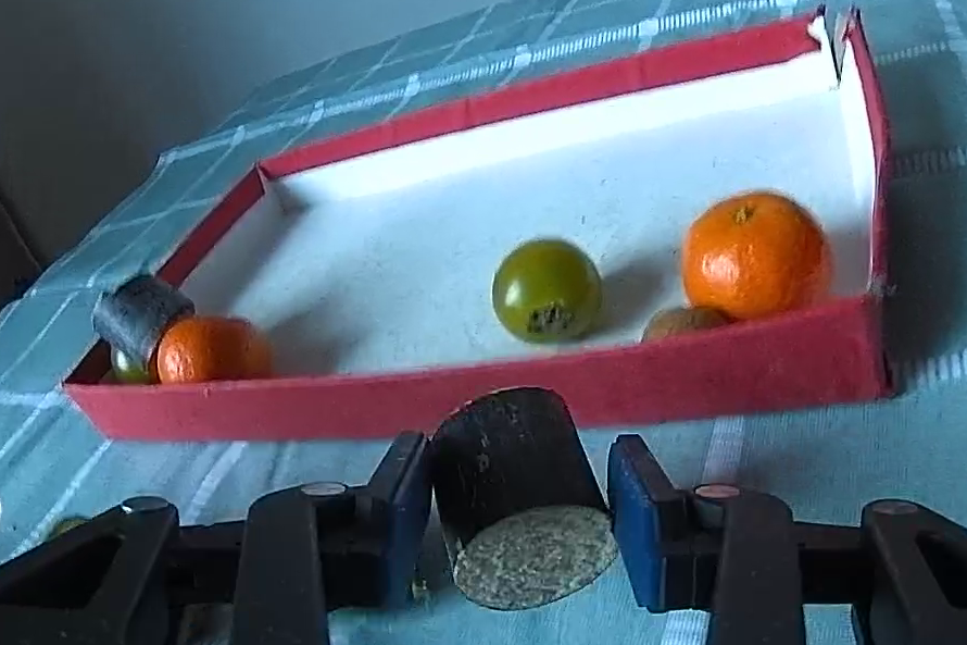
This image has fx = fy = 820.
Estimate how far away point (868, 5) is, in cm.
41.0
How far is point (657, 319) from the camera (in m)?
0.218
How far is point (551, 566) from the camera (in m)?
0.123
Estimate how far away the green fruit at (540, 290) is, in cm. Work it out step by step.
True size ≈ 3.5 cm
Endpoints: (491, 290), (602, 290)
Size in pixels = 602 - 491 = 111 px
Distance = focal length × true size / size in pixels = 820 × 3.5 / 111 = 25.9 cm
